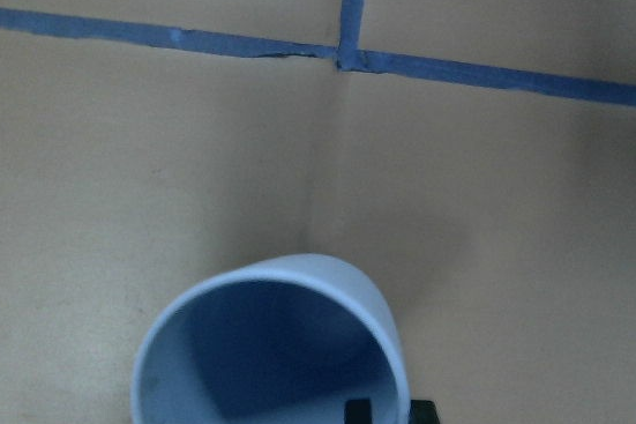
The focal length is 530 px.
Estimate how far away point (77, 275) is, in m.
0.25
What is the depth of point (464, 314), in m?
0.26
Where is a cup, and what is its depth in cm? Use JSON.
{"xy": [252, 363], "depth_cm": 22.3}
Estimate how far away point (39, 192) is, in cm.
24.7
